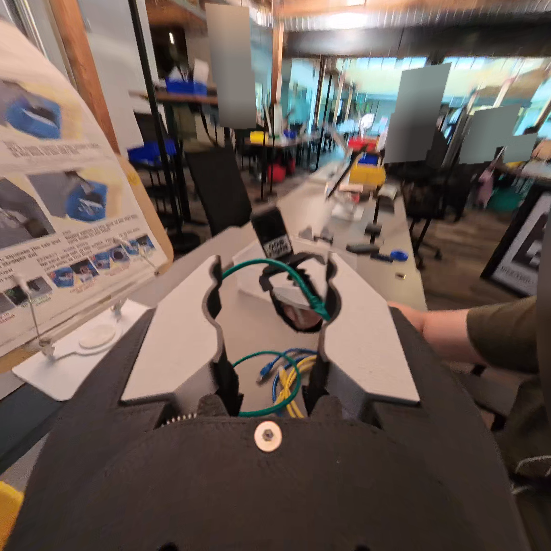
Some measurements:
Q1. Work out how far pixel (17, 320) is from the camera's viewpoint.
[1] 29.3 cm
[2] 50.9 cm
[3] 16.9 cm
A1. [1]

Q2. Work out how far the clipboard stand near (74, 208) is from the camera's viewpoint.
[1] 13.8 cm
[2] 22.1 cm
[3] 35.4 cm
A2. [3]

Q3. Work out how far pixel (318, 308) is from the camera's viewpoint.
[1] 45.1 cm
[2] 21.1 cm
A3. [2]

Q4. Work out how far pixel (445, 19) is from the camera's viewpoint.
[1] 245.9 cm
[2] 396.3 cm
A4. [2]

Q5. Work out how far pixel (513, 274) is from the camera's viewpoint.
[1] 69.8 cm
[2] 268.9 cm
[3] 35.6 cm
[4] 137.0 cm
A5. [1]

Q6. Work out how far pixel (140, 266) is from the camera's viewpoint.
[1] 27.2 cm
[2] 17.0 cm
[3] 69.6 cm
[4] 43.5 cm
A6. [4]

